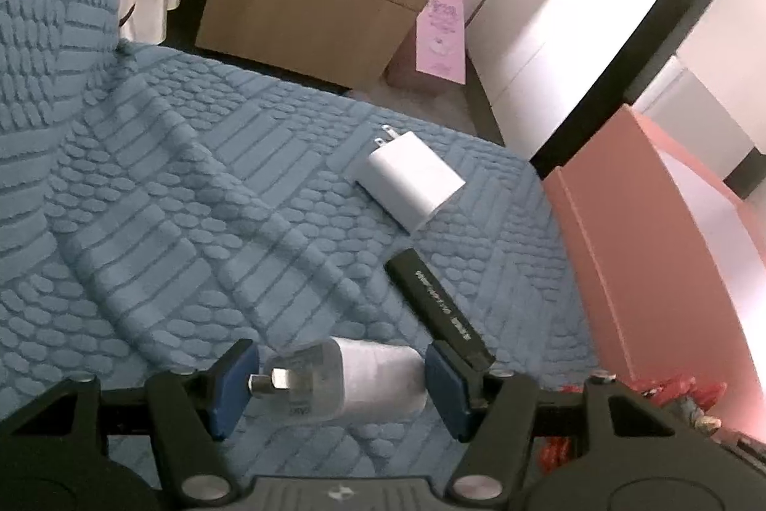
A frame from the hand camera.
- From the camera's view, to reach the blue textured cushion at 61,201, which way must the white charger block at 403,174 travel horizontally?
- left
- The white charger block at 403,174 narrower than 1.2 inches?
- no
